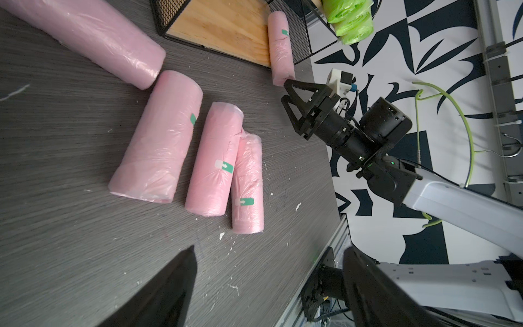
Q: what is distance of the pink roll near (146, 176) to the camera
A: 16.4 centimetres
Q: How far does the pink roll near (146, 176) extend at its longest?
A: 13.3 centimetres
